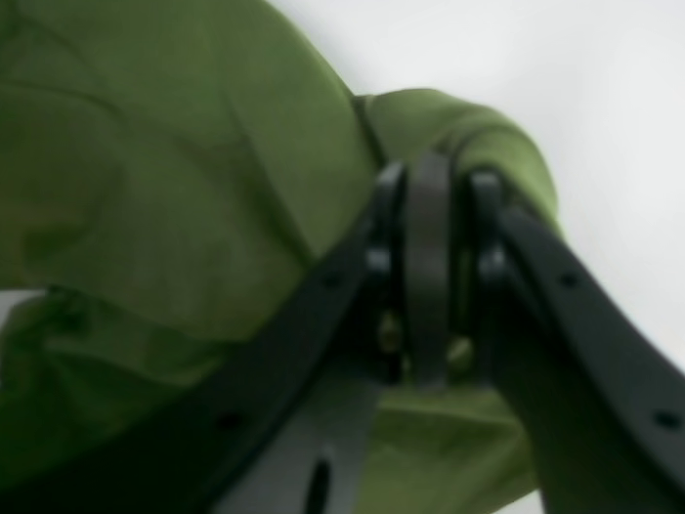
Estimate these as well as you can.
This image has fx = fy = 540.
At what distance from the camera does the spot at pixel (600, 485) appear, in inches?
2.4 in
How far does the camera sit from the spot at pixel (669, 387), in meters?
0.056 m
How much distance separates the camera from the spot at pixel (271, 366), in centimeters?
7.0 cm
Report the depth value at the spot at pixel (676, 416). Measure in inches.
2.1 in
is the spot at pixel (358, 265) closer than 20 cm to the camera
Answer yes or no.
yes
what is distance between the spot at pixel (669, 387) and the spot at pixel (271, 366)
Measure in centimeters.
4.8 cm
